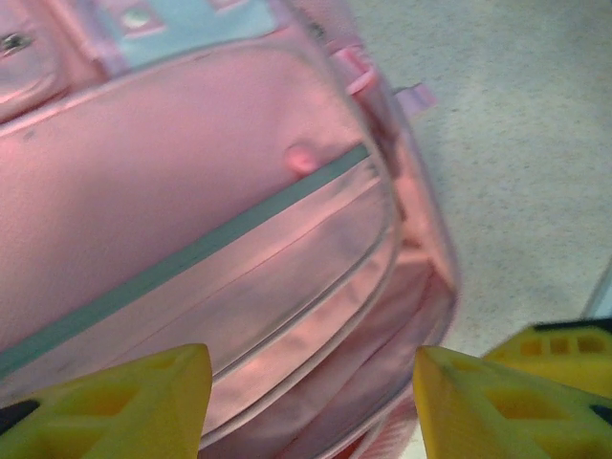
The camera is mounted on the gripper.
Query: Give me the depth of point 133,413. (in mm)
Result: Approximately 61 millimetres
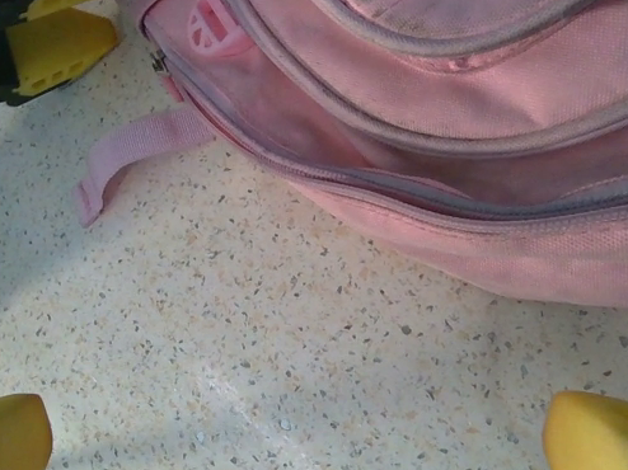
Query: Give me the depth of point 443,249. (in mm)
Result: Approximately 152 millimetres
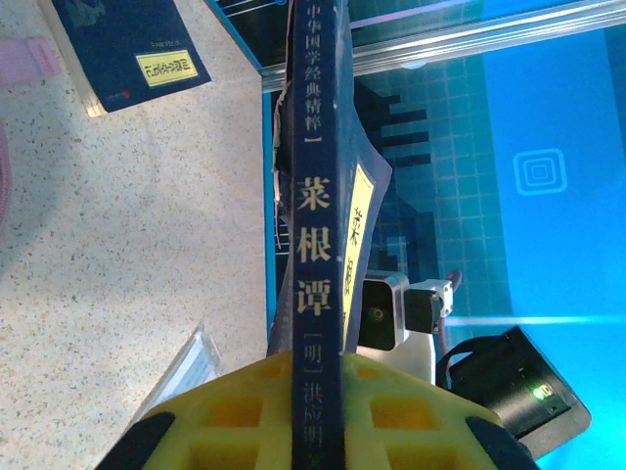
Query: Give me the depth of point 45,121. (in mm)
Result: Approximately 285 millimetres
